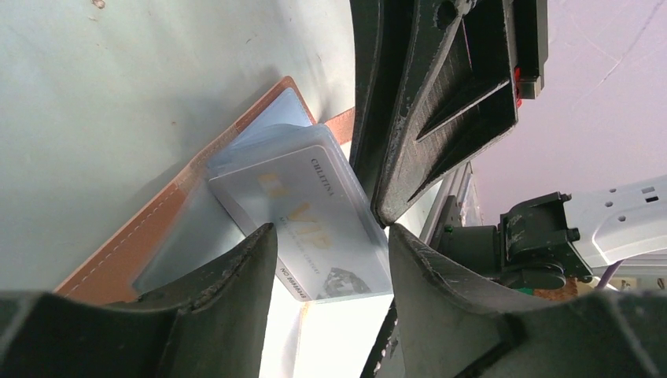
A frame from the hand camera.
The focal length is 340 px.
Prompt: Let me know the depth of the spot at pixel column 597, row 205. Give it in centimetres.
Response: 32.3 cm

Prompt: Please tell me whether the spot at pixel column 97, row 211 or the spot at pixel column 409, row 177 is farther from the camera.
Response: the spot at pixel column 409, row 177

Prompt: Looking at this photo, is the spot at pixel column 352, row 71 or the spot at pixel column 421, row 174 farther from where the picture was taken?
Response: the spot at pixel column 352, row 71

